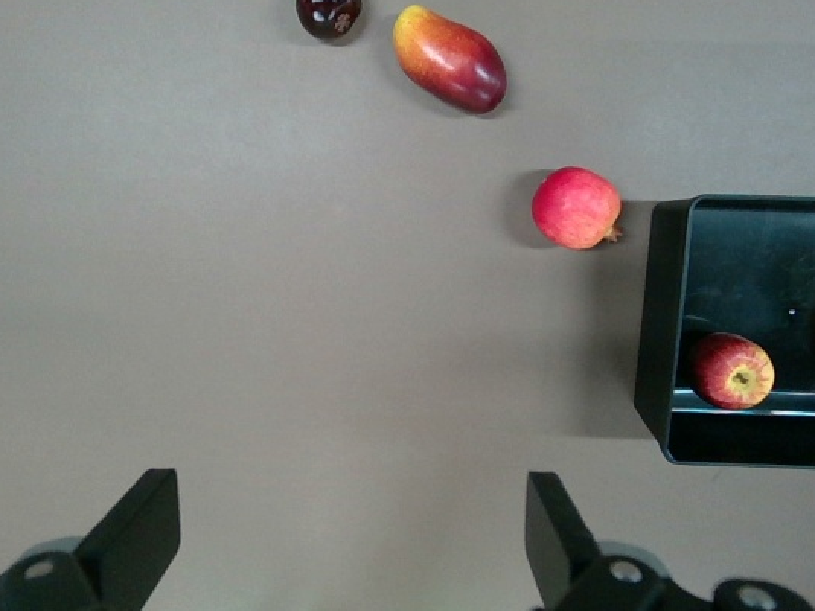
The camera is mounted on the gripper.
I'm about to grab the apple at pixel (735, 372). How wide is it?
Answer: The apple at pixel (735, 372): about 7.5 centimeters.
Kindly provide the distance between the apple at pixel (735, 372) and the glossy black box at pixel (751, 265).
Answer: Close to 11.9 centimeters.
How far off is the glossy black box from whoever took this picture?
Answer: 59.8 centimeters, roughly.
